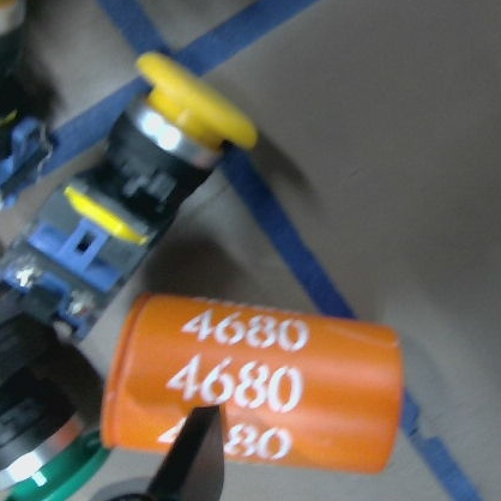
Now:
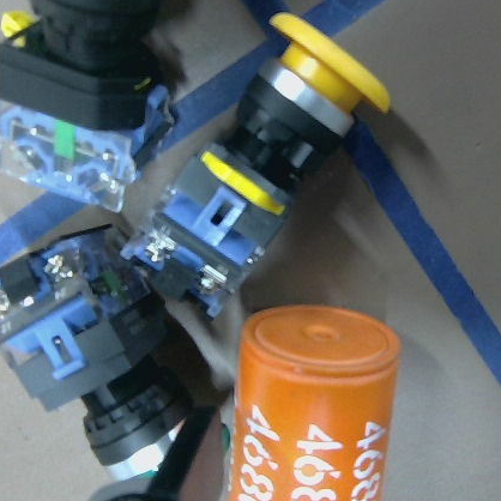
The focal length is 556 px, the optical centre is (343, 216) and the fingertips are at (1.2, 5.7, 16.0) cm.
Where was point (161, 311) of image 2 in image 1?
[36, 328]
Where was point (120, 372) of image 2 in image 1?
out of view
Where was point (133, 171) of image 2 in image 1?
out of view
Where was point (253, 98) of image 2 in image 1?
[117, 135]
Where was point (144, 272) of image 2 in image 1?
[15, 294]
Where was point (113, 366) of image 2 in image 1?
out of view
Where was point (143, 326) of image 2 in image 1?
[15, 343]
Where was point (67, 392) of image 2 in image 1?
out of view
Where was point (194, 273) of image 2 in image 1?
[61, 298]
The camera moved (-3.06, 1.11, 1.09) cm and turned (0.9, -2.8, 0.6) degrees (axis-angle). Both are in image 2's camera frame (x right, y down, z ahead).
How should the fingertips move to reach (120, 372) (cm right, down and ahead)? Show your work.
In image 1: out of view, so can't triangulate
Estimated depth ~ 14.5 cm
Right of the camera = (x - centre x) * depth / focal length = (120 - 343) * 14.5 / 556 = -5.8 cm
Down from the camera = (y - centre y) * depth / focal length = (372 - 216) * 14.5 / 556 = 4.1 cm
Offset = (right, down, depth) - fingertips = (-5.8, 4.1, 14.5) - (1.2, 5.7, 16.0) = (-7.0, -1.6, -1.5) cm
Would the fingertips close on that exact spot? no
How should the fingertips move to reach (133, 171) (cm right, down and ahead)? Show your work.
In image 1: out of view, so can't triangulate
Estimated depth ~ 14.4 cm
Right of the camera = (x - centre x) * depth / focal length = (133 - 343) * 14.4 / 556 = -5.4 cm
Down from the camera = (y - centre y) * depth / focal length = (171 - 216) * 14.4 / 556 = -1.2 cm
Offset = (right, down, depth) - fingertips = (-5.4, -1.2, 14.4) - (1.2, 5.7, 16.0) = (-6.6, -6.9, -1.6) cm
Would the fingertips close on that exact spot? no
